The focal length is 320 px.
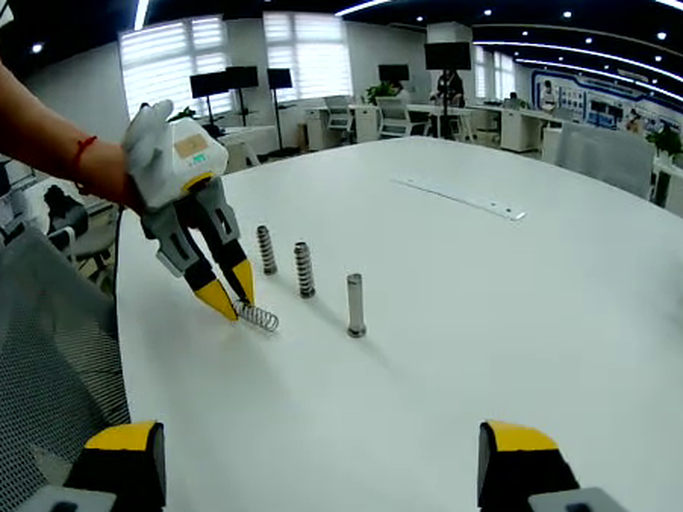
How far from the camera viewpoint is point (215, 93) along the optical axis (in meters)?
3.804

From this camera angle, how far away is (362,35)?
5.002m

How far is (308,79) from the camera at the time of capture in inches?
189.55

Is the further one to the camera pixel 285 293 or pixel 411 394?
pixel 285 293

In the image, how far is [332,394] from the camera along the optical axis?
224 mm

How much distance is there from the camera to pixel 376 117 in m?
3.797

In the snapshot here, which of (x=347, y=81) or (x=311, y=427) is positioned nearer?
(x=311, y=427)

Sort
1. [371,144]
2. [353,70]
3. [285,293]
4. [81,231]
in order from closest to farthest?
1. [285,293]
2. [371,144]
3. [81,231]
4. [353,70]

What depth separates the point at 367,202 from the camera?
23.07 inches

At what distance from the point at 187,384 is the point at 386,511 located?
0.190 m

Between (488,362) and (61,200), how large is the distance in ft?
8.092

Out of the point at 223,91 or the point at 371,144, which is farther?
the point at 223,91

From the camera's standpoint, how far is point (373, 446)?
0.183 metres

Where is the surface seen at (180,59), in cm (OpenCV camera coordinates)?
(-224.8, -290.6, 356.6)

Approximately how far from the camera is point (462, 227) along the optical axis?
468 millimetres

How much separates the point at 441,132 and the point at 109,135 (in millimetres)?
4400

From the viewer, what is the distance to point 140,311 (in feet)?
1.080

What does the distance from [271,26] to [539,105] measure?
18.860ft

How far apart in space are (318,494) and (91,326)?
0.339 m

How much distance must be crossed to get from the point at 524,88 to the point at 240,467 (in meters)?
8.585

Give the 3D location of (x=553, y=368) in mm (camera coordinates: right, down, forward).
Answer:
(184, 92, 218)

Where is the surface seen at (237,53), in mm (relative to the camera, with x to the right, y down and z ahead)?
(-1534, -3145, 4010)

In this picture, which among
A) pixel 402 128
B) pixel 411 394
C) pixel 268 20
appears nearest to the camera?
pixel 411 394
